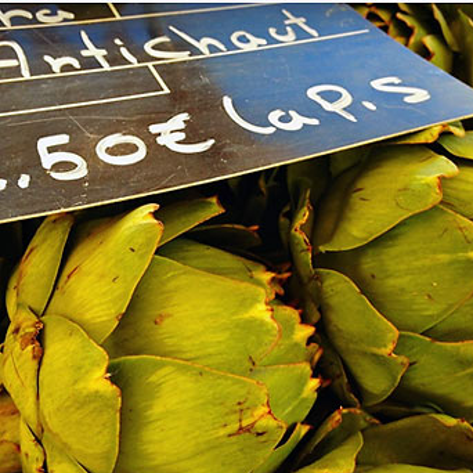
Question: Distance from the artichoke leaf located at (181, 447) to point (371, 309)? Spell it out.
Answer: nine centimetres

Question: Point (7, 73) further away than the artichoke leaf located at (181, 447)? (Y/N)
Answer: Y

Question: Is point (382, 57) nearer the camera than point (36, 407), or is it the reverse?
Answer: point (36, 407)

Question: I'd like to know the distance between point (7, 73) and point (36, 407). Spell it out.
Answer: thirteen centimetres

